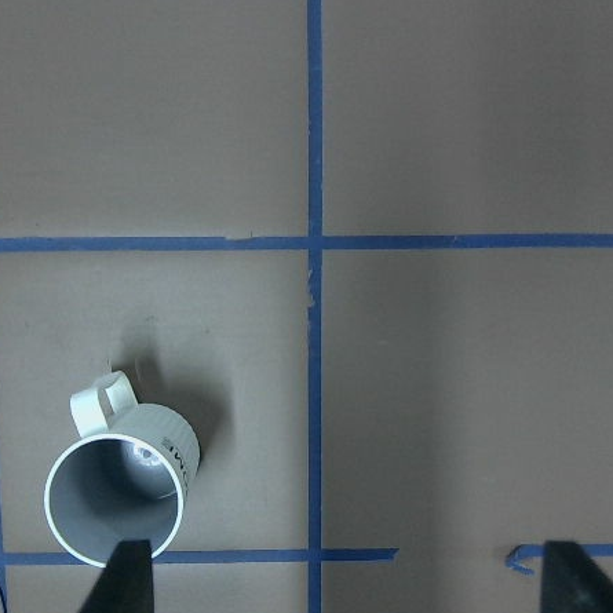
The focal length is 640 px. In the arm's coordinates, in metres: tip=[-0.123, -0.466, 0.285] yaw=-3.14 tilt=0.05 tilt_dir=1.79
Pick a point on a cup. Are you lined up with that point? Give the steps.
Cup: at (116, 486)
Where the gripper would land: (306, 344)
Error right in the picture ~ -0.134 m
Error up in the picture ~ -0.097 m
Picture right, in the arm's axes = (cos(yaw), sin(yaw)) = (cos(-3.14), sin(-3.14)) = (-1.000, -0.002)
Picture up, in the arm's axes = (-sin(yaw), cos(yaw)) = (0.002, -1.000)
Move = error right * picture right + error up * picture up = -0.134 * (-1.000, -0.002) + (-0.097) * (0.002, -1.000) = (0.134, 0.097) m
Goal = tip + move = (-0.123, -0.466) + (0.134, 0.097) = (0.011, -0.369) m
Length of the move = sqrt(0.134**2 + 0.097**2) = 0.165 m
Lined up (within 0.02 m)? 0.165 >= 0.02, so no
